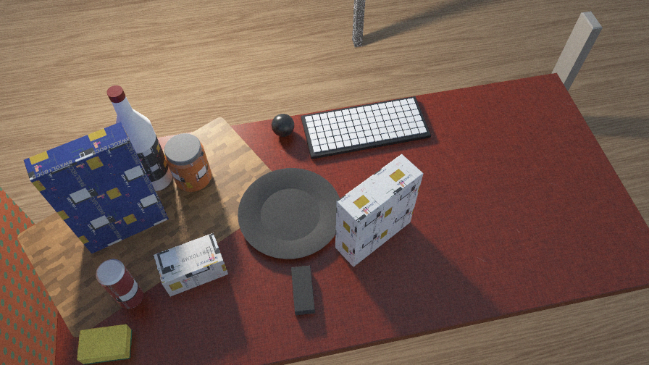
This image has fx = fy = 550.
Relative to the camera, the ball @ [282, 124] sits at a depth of 1.31 m.
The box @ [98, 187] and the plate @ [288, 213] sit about 0.41 m from each other.
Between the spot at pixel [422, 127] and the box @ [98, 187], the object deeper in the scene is the spot at pixel [422, 127].
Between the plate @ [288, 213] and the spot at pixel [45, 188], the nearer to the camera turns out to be the spot at pixel [45, 188].
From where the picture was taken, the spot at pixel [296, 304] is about 1.10 m away.
